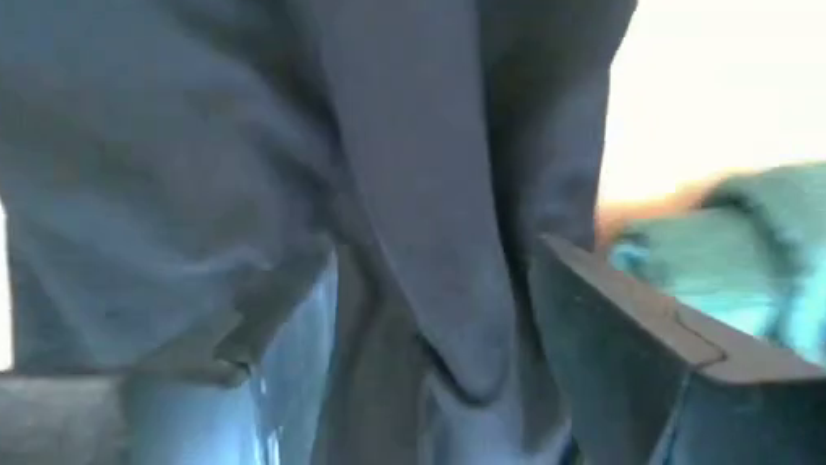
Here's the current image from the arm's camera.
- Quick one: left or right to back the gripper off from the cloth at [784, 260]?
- Left
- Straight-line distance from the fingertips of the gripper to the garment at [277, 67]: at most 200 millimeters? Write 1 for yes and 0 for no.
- 1
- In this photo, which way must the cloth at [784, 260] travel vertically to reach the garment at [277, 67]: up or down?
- Up
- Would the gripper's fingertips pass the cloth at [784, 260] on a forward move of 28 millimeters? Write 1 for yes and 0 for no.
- 0
